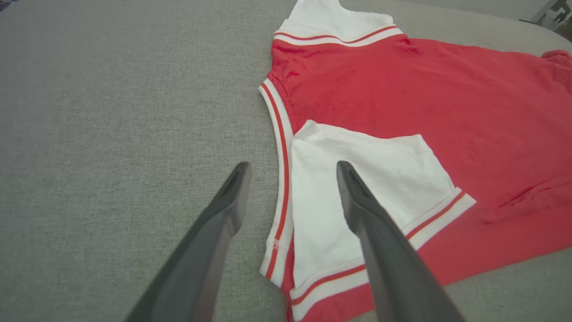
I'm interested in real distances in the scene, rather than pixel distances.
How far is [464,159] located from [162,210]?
259 mm

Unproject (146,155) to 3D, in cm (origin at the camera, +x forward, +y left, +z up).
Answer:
(16.9, 10.9, -0.2)

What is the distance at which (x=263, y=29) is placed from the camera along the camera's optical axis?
0.850ft

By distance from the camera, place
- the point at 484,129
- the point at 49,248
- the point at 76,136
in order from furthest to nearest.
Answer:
1. the point at 484,129
2. the point at 76,136
3. the point at 49,248

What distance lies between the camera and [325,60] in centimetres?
23.7

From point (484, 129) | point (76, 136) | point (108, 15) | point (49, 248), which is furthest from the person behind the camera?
point (108, 15)

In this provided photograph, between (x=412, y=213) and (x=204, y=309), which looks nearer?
(x=204, y=309)

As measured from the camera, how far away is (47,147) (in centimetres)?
16.3

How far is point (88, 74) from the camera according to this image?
7.92 inches

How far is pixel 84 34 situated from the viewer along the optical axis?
0.761 feet

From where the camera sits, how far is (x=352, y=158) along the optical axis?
0.581 ft

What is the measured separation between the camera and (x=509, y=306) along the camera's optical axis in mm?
157

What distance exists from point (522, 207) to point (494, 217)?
0.034 m

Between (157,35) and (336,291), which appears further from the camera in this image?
(157,35)

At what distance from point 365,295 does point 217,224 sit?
5.02 inches

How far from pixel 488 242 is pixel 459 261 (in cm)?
3.4

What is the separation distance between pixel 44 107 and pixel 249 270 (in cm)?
22.4

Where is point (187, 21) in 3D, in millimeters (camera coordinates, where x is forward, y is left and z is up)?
(254, 116, 155)

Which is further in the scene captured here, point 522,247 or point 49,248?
point 522,247

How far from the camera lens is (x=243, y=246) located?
5.93 inches

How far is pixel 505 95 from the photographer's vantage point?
25.0 cm

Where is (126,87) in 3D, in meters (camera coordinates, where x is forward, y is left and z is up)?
(0.197, 0.147, 0.059)

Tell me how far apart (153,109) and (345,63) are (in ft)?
0.641
